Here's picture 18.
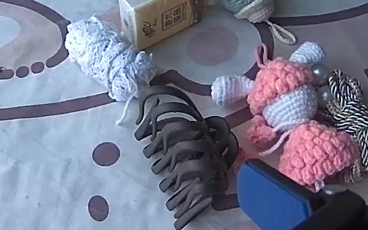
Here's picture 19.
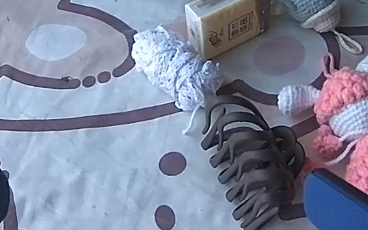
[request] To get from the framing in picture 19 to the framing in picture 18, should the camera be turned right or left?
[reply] right
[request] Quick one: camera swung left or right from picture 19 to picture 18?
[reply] right
